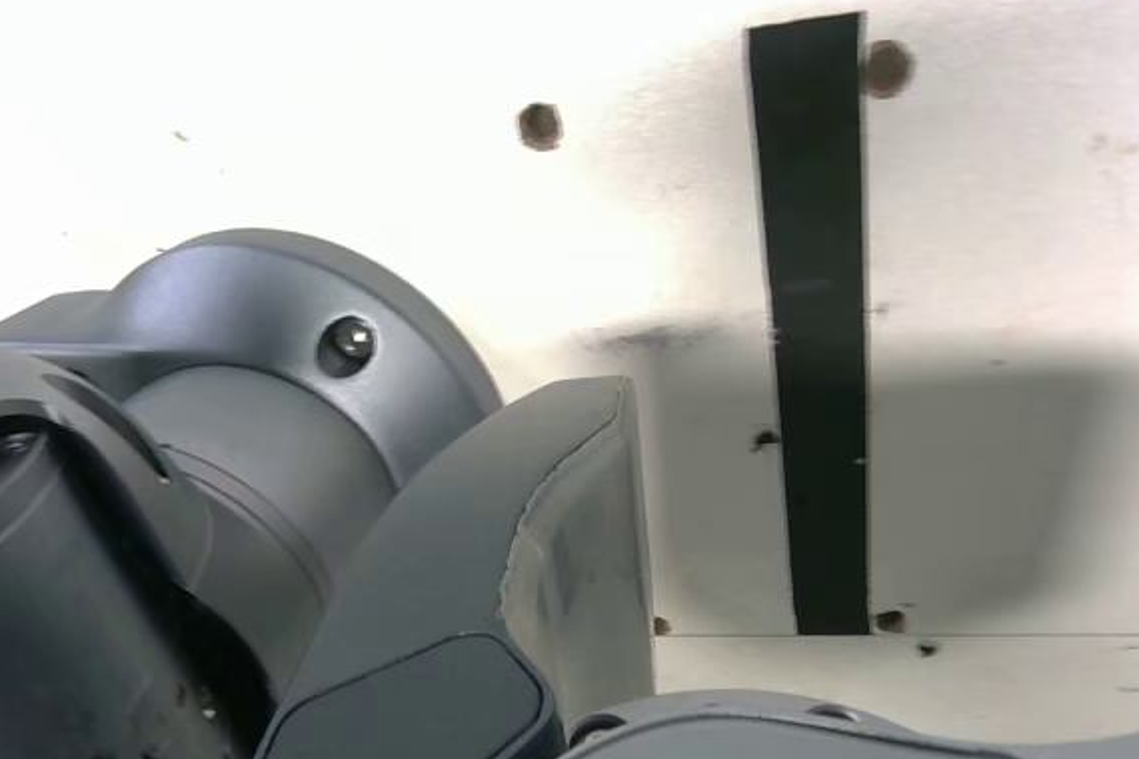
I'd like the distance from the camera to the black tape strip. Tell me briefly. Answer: About 0.140m.
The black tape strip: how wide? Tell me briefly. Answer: Probably around 0.019m.
